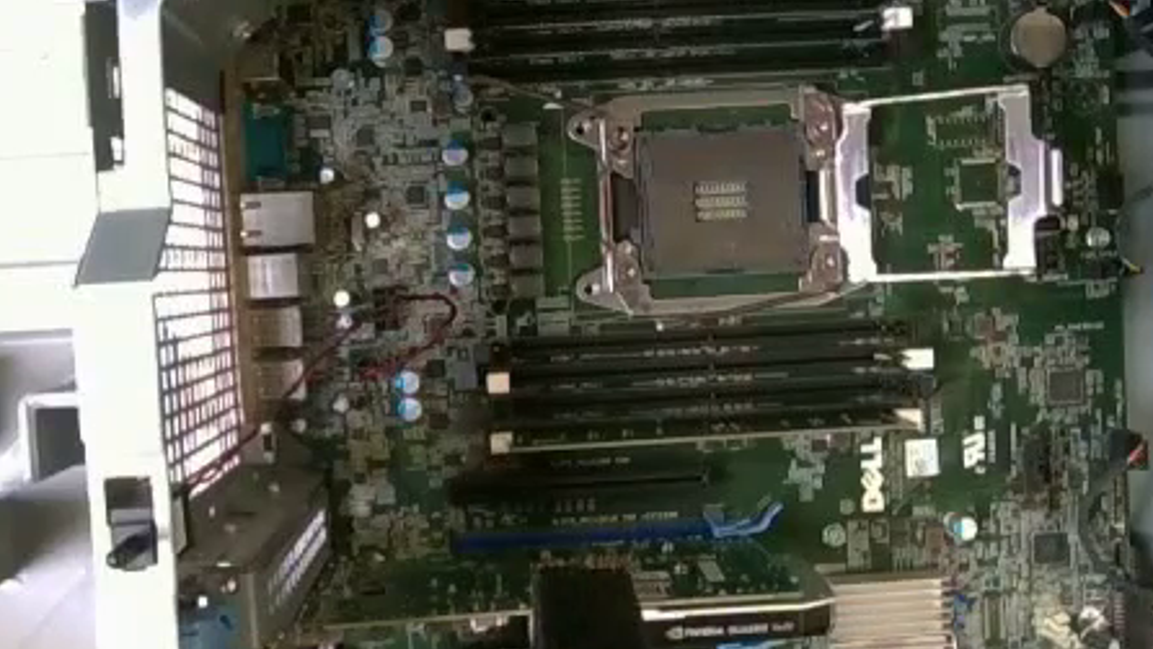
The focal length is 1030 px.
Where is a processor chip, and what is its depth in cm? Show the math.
Pixel: (725, 202)
Edges: (643, 205), (805, 198)
Apparent span = sqrt((805 - 643)^2 + (205 - 198)^2) = 162 px
Actual span ≈ 5.7 cm
Distance from the camera = focal length * actual span / apparent span = 1030 * 5.7 / 162 = 36.2 cm
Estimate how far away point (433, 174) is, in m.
0.354
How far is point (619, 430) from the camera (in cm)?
35.5
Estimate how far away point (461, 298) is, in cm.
35.5
